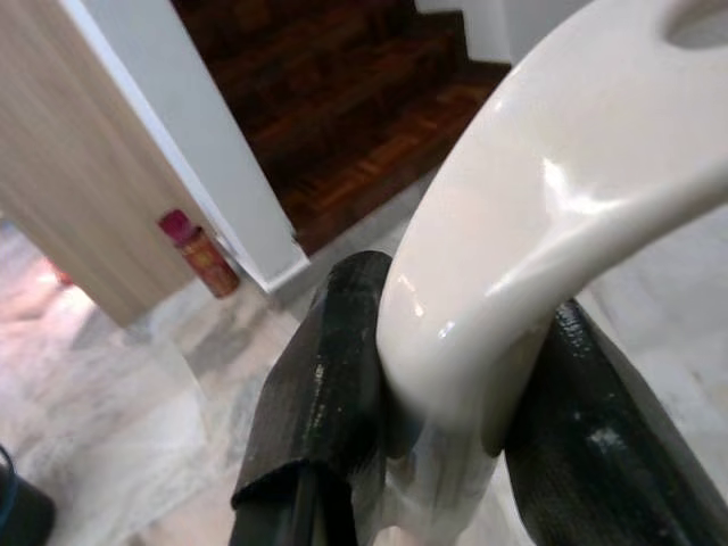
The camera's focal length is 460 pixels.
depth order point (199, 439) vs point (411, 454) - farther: point (199, 439)
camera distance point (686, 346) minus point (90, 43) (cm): -22.4
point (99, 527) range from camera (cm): 97.1
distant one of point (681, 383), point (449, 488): point (681, 383)
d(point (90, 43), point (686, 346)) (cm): 144.4
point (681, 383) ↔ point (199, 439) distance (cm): 99.9
